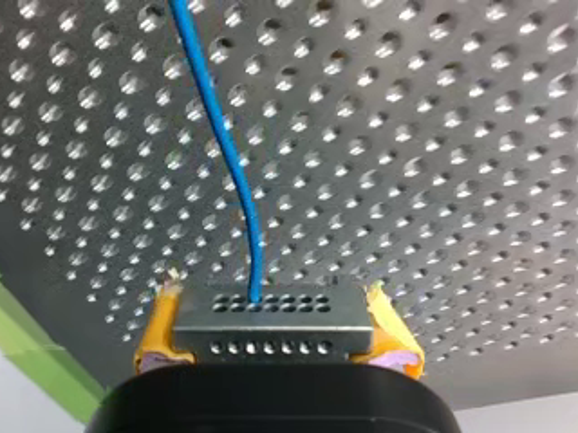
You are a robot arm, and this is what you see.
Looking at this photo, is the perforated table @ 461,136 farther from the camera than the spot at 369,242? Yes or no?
no

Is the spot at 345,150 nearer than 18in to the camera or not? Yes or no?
yes

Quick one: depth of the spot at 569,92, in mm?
It's roughly 224mm from the lens.

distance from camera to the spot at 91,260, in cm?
Around 29.1cm.

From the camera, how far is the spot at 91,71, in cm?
Looks like 21.9cm.

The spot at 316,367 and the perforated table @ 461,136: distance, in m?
Roughly 0.179m in a straight line.

